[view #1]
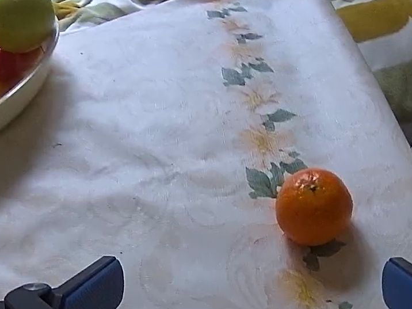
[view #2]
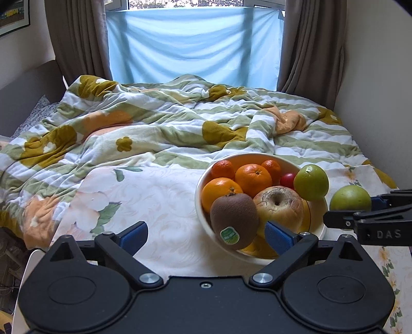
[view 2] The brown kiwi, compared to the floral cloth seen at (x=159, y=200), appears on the right side in the image.
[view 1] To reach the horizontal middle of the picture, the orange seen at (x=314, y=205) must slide left.
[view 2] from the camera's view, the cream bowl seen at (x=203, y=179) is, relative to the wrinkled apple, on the left.
